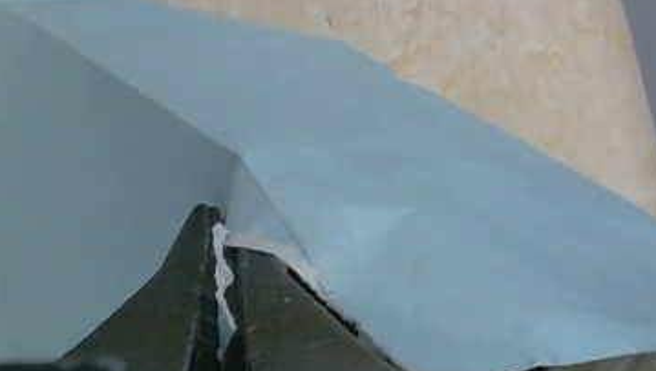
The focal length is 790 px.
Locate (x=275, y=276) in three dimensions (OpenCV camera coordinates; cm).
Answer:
(-0.7, 1.2, 10.8)

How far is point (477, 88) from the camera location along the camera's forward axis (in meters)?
0.603

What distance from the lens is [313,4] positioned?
502 millimetres

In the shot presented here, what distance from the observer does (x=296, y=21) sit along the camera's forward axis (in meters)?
0.489

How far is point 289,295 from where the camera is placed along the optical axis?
0.335 ft

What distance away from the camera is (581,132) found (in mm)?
688

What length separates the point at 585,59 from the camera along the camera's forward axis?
70.7cm

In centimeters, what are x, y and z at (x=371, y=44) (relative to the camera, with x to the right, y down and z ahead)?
(2.8, -9.5, 53.2)

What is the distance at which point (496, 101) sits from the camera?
0.615 m

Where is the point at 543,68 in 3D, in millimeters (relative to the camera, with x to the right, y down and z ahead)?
(172, -96, 663)

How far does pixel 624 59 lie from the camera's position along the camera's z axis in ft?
2.463

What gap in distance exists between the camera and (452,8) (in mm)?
595
